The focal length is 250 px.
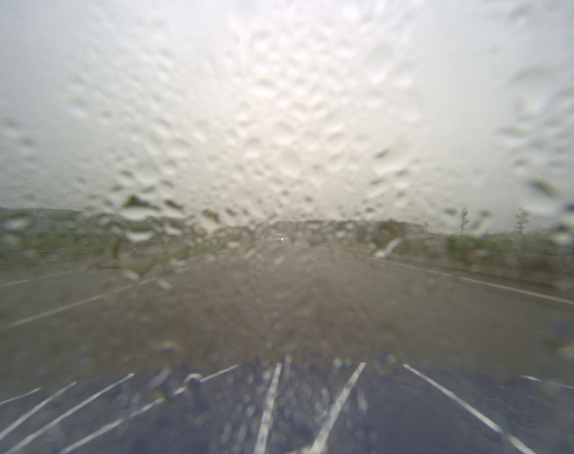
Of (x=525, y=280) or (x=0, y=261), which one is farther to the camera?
(x=0, y=261)

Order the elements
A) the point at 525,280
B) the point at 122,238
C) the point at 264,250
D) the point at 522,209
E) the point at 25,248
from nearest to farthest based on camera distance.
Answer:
1. the point at 525,280
2. the point at 25,248
3. the point at 264,250
4. the point at 522,209
5. the point at 122,238

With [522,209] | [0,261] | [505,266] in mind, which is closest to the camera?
[505,266]

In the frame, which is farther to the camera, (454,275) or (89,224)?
(89,224)

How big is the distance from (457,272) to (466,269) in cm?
41

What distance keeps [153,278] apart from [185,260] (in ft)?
27.6

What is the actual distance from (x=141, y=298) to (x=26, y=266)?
16085 mm

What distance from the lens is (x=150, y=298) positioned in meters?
6.98

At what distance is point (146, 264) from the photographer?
15520 millimetres

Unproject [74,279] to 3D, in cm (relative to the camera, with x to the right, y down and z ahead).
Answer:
(-971, 238, 1086)

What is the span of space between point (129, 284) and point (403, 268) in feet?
39.0

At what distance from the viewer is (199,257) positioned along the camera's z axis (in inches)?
848

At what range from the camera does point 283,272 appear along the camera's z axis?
11.3m

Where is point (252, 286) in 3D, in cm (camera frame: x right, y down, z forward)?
(-117, 203, 820)

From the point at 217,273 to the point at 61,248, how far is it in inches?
928

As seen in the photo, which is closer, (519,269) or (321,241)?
(519,269)

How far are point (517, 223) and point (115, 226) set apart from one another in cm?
5824

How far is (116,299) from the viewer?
7.01 m

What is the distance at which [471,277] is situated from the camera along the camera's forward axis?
9.06 m

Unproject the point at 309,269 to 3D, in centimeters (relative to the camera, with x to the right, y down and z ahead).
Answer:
(110, 216, 1237)

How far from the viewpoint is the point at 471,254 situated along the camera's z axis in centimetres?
1045

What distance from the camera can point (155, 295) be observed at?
743 centimetres

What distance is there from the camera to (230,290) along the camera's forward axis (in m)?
7.86
